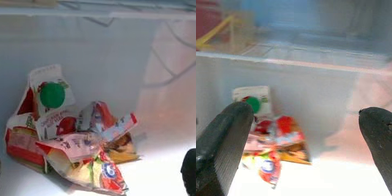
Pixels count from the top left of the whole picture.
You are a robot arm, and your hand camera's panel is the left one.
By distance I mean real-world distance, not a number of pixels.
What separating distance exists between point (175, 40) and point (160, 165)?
0.193m

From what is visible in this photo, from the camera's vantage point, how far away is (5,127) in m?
0.368

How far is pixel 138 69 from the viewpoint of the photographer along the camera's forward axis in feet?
1.537

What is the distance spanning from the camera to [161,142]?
1.507 feet

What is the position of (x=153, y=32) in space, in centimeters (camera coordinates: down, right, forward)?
(-9.3, 7.9, 44.6)

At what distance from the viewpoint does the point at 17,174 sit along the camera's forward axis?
33.0 cm

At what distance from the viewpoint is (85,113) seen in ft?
1.191

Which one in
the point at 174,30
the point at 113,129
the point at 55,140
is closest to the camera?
the point at 55,140

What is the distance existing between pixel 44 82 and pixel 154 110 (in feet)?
0.804

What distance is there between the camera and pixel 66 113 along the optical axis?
35.4cm

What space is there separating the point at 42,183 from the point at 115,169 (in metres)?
0.085

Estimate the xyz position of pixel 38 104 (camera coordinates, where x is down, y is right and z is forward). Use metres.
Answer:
(0.007, -0.066, 0.322)

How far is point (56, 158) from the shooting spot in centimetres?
30.6

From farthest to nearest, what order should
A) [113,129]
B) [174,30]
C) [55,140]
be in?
[174,30], [113,129], [55,140]

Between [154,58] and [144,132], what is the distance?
0.381 ft

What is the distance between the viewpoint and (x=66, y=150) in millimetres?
288

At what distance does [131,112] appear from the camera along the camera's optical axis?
1.640 feet

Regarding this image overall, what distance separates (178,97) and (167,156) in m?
0.114

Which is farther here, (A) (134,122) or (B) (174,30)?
(B) (174,30)

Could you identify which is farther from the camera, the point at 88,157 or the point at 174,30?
the point at 174,30

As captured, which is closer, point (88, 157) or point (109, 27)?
point (88, 157)

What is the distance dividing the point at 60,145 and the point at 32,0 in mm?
135

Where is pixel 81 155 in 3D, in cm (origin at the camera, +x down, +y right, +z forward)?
(6.1, -1.8, 30.8)
